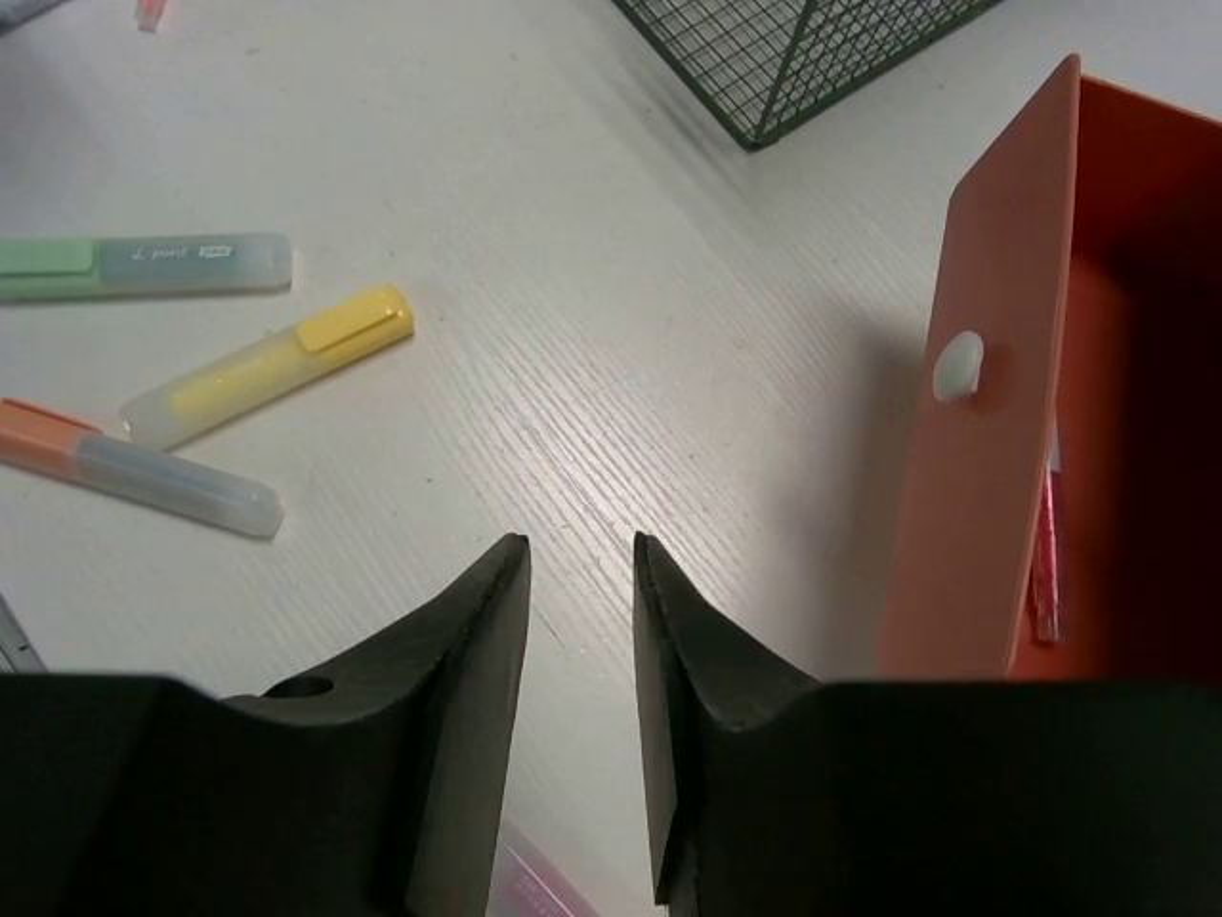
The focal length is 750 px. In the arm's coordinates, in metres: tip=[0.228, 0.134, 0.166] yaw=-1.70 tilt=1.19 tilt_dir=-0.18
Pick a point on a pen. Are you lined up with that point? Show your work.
Pen: pixel (62, 447)
Going straight down, the gripper lands at: (549, 625)
Offset right in the picture ~ -0.184 m
Offset up in the picture ~ 0.060 m
Picture right, in the arm's axes = (cos(yaw), sin(yaw)) = (cos(-1.70), sin(-1.70)) = (-0.129, -0.992)
Picture up, in the arm's axes = (-sin(yaw), cos(yaw)) = (0.992, -0.129)
Move = offset right * picture right + offset up * picture up = -0.184 * (-0.129, -0.992) + 0.060 * (0.992, -0.129) = (0.083, 0.175) m
Target = tip + move = (0.228, 0.134) + (0.083, 0.175) = (0.311, 0.309) m
Distance to move = sqrt(0.083**2 + 0.175**2) = 0.194 m
Lined up (within 0.02 m)? 0.194 >= 0.02, so no
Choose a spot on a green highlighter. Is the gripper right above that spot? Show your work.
Green highlighter: pixel (41, 268)
Going straight down, the gripper lands at: (549, 625)
Offset right in the picture ~ -0.207 m
Offset up in the picture ~ 0.134 m
Picture right, in the arm's axes = (cos(yaw), sin(yaw)) = (cos(-1.70), sin(-1.70)) = (-0.129, -0.992)
Picture up, in the arm's axes = (-sin(yaw), cos(yaw)) = (0.992, -0.129)
Move = offset right * picture right + offset up * picture up = -0.207 * (-0.129, -0.992) + 0.134 * (0.992, -0.129) = (0.160, 0.188) m
Target = tip + move = (0.228, 0.134) + (0.160, 0.188) = (0.388, 0.322) m
Distance to move = sqrt(0.160**2 + 0.188**2) = 0.247 m
Lined up (within 0.02 m)? 0.247 >= 0.02, so no
